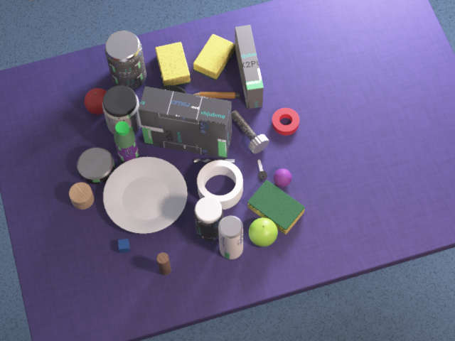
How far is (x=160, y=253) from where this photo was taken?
1976 mm

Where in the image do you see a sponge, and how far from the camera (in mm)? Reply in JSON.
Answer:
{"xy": [276, 206], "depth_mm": 2070}

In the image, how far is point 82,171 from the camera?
2.111 metres

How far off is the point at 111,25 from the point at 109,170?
1.412m

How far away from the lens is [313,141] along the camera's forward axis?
7.140 feet

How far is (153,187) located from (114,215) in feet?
0.383

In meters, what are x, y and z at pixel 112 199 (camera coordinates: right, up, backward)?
(-0.265, -0.067, -2.101)

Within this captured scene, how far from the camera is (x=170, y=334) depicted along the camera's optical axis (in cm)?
288.5

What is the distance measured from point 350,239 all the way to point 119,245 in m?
0.523

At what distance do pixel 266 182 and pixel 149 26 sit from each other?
4.836 feet

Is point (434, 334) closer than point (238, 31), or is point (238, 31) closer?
point (238, 31)

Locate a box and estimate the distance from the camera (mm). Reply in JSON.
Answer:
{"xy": [185, 122], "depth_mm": 2036}

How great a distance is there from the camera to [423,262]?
9.775 feet

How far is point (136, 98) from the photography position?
2.108 meters

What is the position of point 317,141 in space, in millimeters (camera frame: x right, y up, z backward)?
(215, 69, -2175)

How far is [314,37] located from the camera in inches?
90.79

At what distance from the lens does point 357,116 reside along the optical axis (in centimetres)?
220.3

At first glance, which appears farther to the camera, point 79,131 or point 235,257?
point 79,131

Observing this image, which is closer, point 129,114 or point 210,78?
point 129,114
